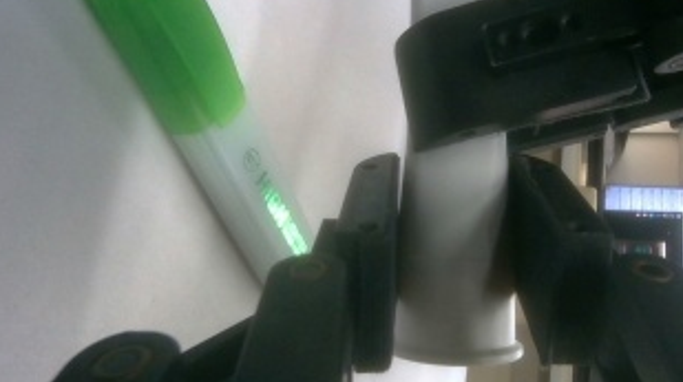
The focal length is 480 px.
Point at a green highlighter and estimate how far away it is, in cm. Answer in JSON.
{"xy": [146, 1], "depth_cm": 10.5}
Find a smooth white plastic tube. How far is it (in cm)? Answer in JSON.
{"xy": [454, 325], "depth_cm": 7.5}
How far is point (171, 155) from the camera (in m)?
0.129
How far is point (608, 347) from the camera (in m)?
0.062
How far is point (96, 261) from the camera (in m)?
0.110
